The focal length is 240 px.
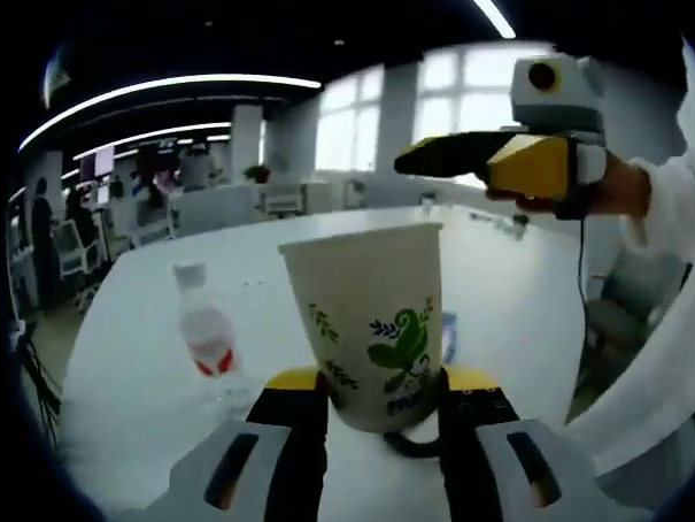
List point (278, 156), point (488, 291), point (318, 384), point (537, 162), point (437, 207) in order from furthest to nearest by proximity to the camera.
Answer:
point (278, 156) > point (437, 207) > point (488, 291) > point (318, 384) > point (537, 162)

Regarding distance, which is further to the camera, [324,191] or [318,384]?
[324,191]

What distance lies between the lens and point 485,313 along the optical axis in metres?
0.427

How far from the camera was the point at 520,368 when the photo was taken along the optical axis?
27.8cm

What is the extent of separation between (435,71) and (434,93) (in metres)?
0.326

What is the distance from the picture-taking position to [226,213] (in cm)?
124.8

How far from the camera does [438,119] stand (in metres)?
2.356

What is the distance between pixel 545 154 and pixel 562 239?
166.5cm

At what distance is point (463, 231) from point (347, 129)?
10.797ft

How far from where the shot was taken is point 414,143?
2702 millimetres

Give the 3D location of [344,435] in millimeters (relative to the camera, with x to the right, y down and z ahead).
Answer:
(-9, 186, 214)

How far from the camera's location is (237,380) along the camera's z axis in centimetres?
22.6

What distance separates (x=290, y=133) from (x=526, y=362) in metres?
5.862

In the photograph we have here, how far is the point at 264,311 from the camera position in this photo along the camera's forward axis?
43.4 centimetres

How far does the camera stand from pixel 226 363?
210mm

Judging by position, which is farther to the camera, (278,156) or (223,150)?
(278,156)

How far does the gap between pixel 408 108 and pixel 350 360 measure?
10.906 feet

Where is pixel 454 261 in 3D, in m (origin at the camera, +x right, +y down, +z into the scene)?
(0.320, 0.001, 0.684)

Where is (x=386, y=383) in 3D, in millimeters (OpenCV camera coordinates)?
(13, 42, 75)

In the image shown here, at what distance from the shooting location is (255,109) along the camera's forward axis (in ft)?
15.094

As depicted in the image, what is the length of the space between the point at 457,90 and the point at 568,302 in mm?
2679

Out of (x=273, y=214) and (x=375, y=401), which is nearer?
(x=375, y=401)

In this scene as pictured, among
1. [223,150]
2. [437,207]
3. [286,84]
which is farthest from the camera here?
[223,150]
